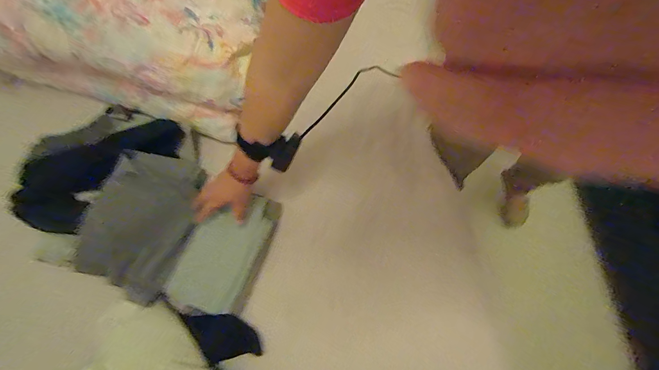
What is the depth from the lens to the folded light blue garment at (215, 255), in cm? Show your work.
Edge pixels: (258, 195), (206, 313)
Actual span parallel to the image plane ≈ 25.1 cm
Apparent span = √((258 - 206)² + (313 - 195)²) = 129 px
Focal length ≈ 280 px
Distance = focal length × actual span / apparent span = 280 × 25.1 / 129 = 54.5 cm
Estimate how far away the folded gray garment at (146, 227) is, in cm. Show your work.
Edge pixels: (198, 164), (130, 300)
Actual span parallel to the image plane ≈ 30.7 cm
Apparent span = √((198 - 130)² + (300 - 164)²) = 152 px
Distance = focal length × actual span / apparent span = 280 × 30.7 / 152 = 56.6 cm
